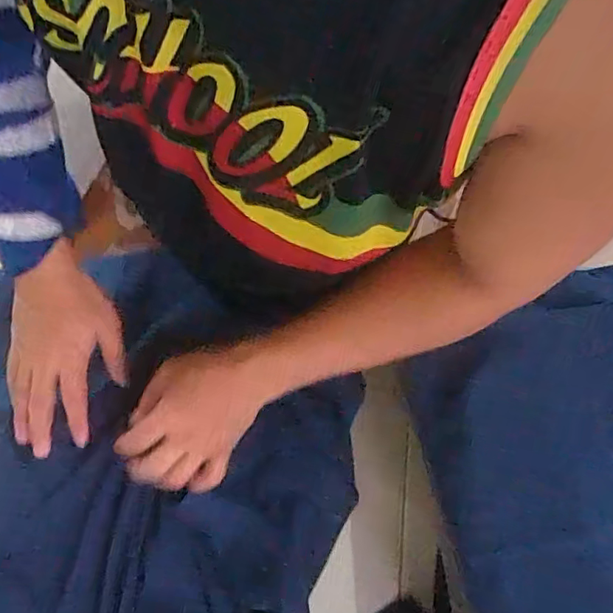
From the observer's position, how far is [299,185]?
0.283 metres

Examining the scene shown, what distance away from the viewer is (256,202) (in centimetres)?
31.8

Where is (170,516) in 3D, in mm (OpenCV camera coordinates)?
(-135, 208, 489)

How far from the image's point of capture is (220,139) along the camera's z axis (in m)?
0.289

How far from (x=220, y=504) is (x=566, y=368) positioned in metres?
0.558

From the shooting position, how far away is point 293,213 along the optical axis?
1.016 ft

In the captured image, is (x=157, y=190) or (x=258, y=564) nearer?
(x=258, y=564)

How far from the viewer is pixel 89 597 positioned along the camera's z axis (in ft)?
1.528

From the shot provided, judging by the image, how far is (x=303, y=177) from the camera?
275 millimetres

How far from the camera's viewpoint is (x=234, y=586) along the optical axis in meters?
0.478

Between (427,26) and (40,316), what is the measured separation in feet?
1.301

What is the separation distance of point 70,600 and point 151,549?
3.72 inches

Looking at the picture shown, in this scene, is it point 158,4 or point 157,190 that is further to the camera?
point 157,190

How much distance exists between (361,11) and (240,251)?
1.224 feet

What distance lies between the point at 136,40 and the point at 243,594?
17.94 inches

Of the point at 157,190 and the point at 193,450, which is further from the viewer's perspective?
the point at 157,190

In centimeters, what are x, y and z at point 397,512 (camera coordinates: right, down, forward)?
(9.4, 21.5, 52.4)

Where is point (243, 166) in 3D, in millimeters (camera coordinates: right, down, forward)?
(-34, -72, 293)

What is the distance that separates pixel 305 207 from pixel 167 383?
23.1cm

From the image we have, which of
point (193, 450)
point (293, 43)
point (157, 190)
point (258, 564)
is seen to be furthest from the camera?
point (157, 190)

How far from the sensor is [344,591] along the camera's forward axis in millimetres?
490

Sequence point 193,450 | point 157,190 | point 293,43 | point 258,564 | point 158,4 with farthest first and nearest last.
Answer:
point 157,190
point 258,564
point 193,450
point 158,4
point 293,43

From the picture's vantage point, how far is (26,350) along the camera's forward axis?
0.466 meters
